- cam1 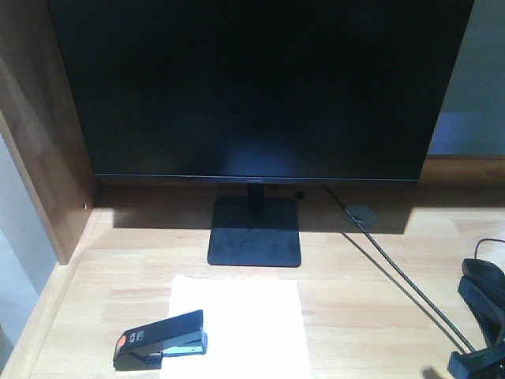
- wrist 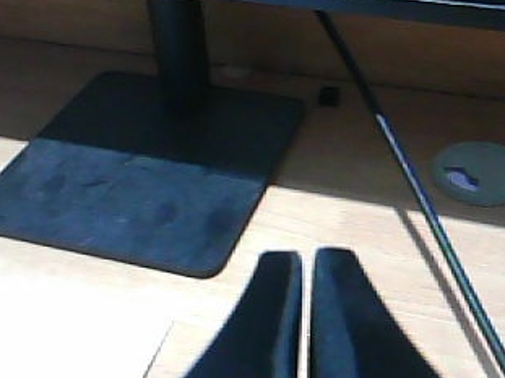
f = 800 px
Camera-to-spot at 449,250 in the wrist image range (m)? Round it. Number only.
0.40
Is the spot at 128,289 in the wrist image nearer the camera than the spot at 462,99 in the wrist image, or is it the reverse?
spot at 128,289 in the wrist image
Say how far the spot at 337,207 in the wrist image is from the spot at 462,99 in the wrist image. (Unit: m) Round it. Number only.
0.15
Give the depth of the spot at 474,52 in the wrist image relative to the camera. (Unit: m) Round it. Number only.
0.57
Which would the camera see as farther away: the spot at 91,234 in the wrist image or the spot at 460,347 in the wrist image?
spot at 91,234 in the wrist image
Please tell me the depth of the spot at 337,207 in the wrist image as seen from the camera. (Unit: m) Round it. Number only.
0.51
